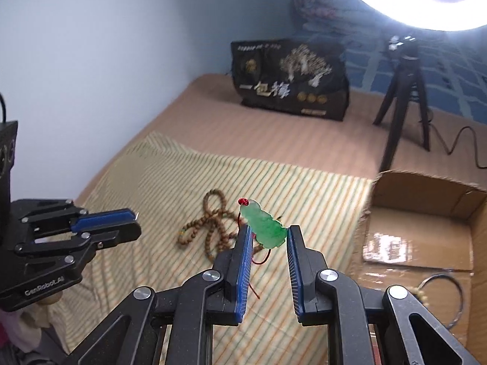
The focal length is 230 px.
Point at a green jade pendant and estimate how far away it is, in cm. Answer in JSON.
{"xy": [265, 223], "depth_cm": 12.0}
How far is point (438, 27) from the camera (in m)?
0.165
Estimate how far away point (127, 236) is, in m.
0.150
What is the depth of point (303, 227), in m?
0.275
